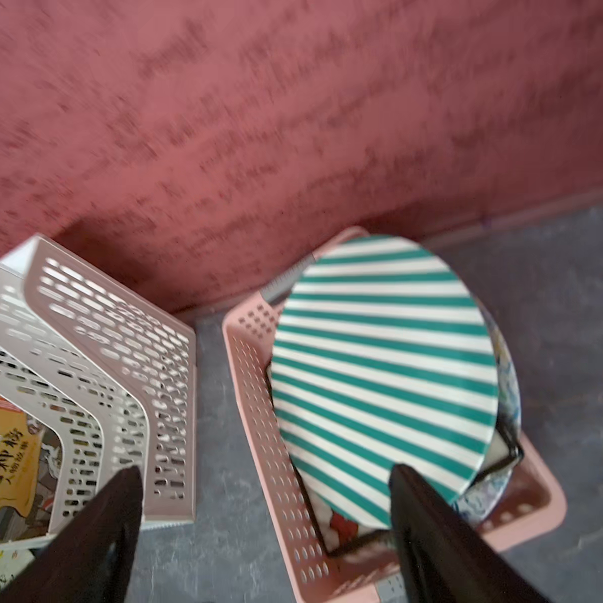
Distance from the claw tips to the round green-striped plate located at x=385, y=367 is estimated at 25.7 cm.
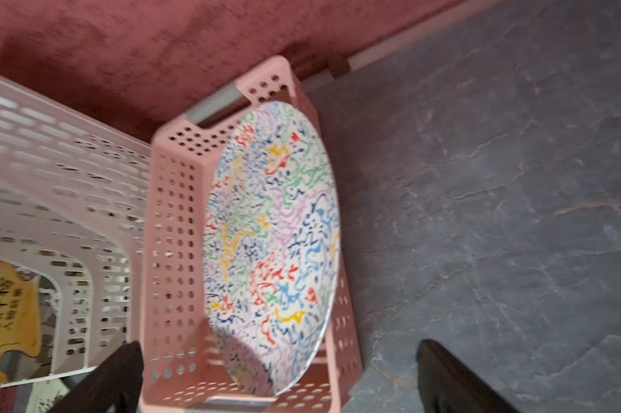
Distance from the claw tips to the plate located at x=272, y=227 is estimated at 17.9 cm.
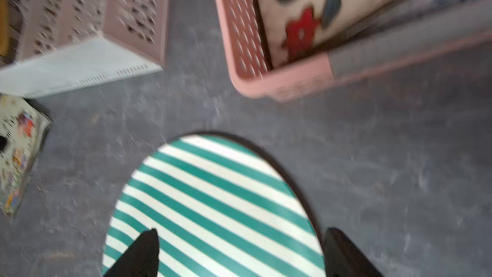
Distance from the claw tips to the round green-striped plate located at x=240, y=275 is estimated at 16.1 cm.
